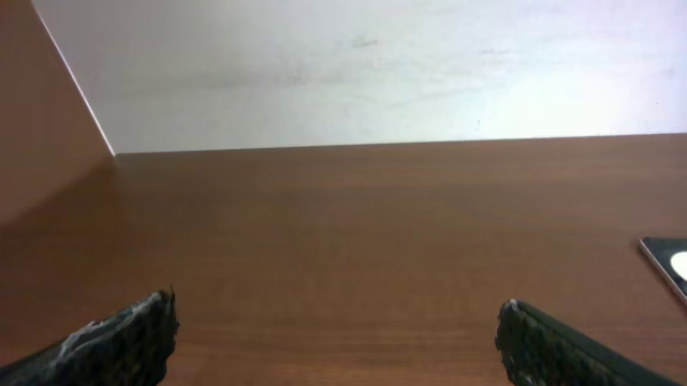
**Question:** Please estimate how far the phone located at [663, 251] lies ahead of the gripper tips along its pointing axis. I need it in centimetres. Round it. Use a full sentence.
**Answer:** Along the tool axis, the phone located at [663, 251] sits beyond the tool tip by 21 centimeters.

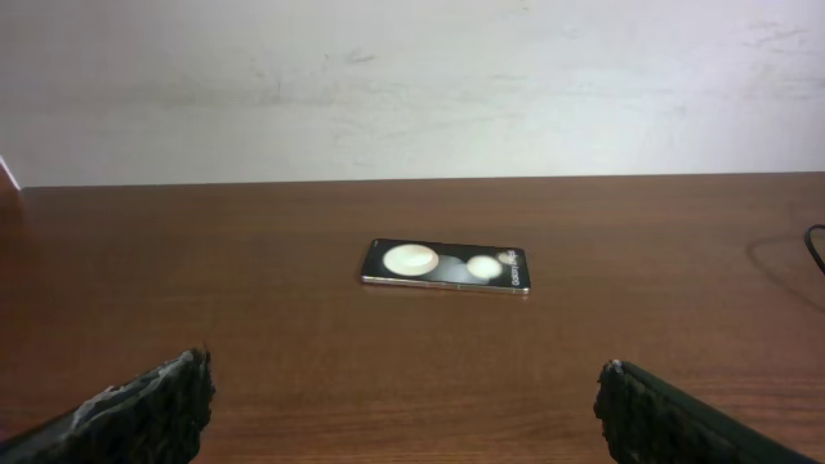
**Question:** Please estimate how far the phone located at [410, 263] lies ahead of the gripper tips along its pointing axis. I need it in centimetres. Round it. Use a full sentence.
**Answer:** Along the tool axis, the phone sits beyond the tool tip by 31 centimeters.

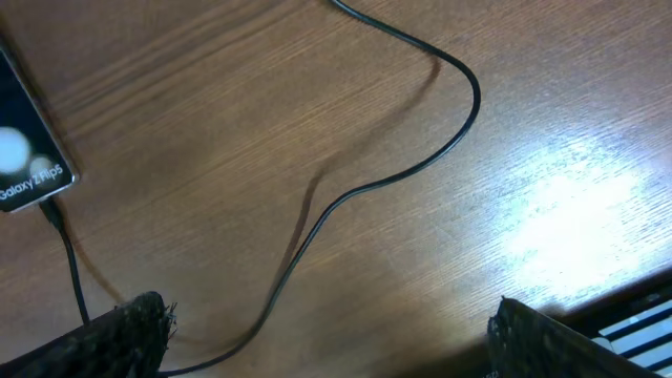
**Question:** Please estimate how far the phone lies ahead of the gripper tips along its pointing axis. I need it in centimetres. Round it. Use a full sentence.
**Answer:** Along the tool axis, the phone sits beyond the tool tip by 18 centimeters.

